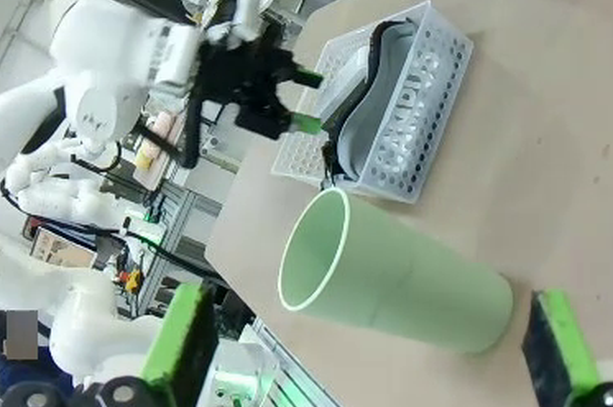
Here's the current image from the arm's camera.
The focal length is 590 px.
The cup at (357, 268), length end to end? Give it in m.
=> About 0.172m
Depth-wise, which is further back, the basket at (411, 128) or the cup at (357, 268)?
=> The basket
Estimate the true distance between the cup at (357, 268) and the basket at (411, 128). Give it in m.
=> About 0.270m
